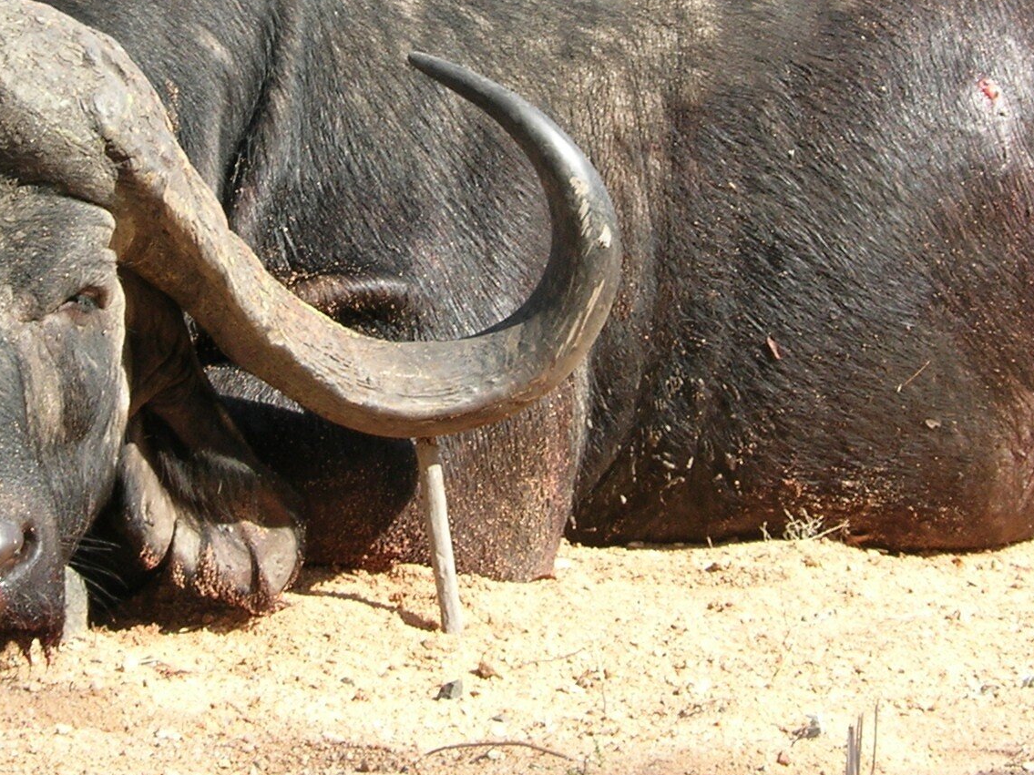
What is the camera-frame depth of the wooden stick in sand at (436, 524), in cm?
412.5
